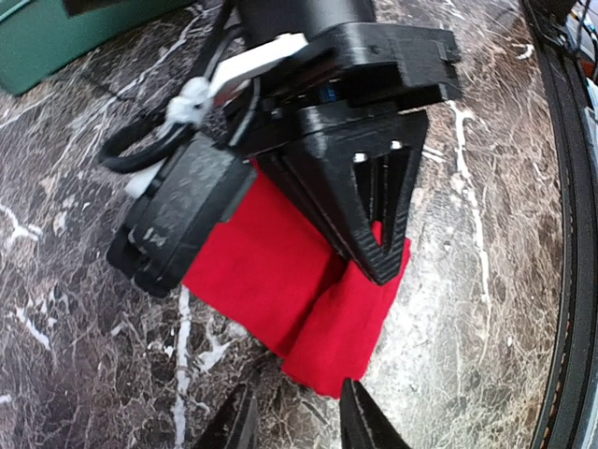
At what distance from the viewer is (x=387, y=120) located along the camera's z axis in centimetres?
11.6

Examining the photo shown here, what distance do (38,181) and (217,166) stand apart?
0.601 ft

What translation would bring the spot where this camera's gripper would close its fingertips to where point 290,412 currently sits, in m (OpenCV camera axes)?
(-0.003, 0.040, 0.050)

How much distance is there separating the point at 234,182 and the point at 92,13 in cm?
24.1

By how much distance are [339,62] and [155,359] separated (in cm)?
15.7

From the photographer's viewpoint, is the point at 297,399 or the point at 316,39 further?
the point at 297,399

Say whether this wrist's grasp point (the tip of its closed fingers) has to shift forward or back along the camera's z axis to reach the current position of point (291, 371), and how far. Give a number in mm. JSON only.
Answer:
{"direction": "forward", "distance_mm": 38}

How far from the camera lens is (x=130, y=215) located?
0.274 feet

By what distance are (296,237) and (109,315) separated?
113 millimetres

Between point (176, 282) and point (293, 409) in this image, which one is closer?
point (176, 282)

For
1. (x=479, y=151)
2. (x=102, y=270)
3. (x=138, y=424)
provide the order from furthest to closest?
(x=479, y=151) > (x=102, y=270) > (x=138, y=424)

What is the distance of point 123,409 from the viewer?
0.448 feet

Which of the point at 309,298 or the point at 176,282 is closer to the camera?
the point at 176,282

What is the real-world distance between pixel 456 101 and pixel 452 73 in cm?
13.5

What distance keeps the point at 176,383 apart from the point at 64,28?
28.1cm

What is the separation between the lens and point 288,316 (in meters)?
0.150

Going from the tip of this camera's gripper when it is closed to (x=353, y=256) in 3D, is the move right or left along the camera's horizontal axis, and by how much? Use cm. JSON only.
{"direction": "right", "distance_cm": 2.5}

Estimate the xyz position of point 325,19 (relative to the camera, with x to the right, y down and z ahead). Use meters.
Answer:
(0.012, -0.073, 0.097)

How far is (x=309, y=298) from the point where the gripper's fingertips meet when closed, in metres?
0.065

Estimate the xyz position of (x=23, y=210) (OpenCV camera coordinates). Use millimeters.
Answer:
(-191, -11, 173)

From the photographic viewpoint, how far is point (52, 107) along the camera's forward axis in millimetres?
204

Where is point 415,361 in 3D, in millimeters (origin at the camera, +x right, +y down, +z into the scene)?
(65, 71, 150)

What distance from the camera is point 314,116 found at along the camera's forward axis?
0.099 m

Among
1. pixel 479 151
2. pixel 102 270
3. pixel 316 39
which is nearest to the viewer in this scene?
pixel 316 39

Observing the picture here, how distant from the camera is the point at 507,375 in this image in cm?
14.5

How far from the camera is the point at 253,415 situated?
84mm

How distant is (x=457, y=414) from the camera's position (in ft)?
0.455
